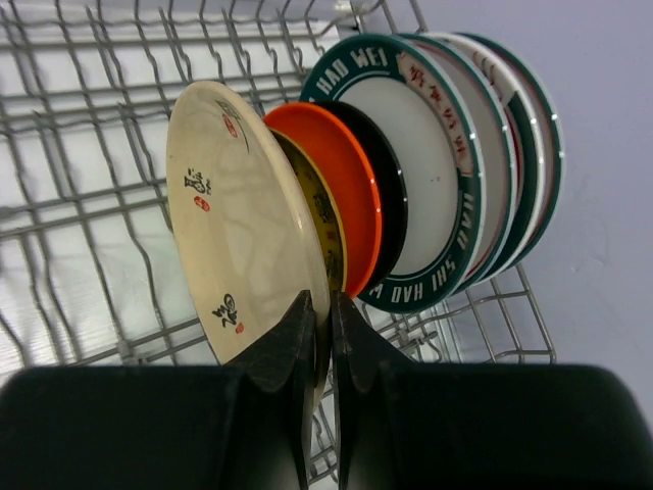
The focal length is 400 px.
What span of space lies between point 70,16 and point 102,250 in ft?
0.641

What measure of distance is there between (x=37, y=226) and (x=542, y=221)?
0.350 m

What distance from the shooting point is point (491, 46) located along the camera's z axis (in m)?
0.268

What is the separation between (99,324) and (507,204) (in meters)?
0.286

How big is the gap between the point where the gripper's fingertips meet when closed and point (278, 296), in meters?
0.043

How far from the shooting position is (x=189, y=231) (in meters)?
0.235

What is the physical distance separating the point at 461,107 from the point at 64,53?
0.309 metres

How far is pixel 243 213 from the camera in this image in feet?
0.634

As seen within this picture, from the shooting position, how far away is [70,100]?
0.312 meters

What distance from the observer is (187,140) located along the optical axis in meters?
0.207

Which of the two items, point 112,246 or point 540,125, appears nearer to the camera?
point 540,125

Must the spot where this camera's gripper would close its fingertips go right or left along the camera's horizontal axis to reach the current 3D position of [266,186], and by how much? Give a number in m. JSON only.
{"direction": "left", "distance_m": 0.024}

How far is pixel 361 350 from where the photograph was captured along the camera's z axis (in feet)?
0.290

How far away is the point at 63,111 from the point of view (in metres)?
0.306

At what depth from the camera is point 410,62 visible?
0.237m

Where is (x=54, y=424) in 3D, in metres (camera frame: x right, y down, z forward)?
(-0.021, 0.014, 0.031)

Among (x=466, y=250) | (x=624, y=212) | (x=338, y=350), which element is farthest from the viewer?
(x=624, y=212)

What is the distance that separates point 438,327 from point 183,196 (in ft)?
0.979

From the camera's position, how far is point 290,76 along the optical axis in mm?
407

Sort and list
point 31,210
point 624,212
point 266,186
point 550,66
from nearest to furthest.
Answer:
1. point 266,186
2. point 31,210
3. point 624,212
4. point 550,66

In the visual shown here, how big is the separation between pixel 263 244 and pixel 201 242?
6.1cm

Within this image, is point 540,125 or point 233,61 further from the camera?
point 233,61

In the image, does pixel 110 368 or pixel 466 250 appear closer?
pixel 110 368

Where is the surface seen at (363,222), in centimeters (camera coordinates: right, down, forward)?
(2.5, -1.3, 24.8)

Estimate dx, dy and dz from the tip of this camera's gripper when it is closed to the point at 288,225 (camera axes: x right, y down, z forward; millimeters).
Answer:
(-14, -28, 12)

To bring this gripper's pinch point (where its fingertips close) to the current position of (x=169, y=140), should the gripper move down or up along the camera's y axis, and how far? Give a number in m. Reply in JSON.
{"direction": "up", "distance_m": 0.076}

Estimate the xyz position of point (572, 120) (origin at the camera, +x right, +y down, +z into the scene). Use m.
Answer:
(0.205, -0.100, 0.325)
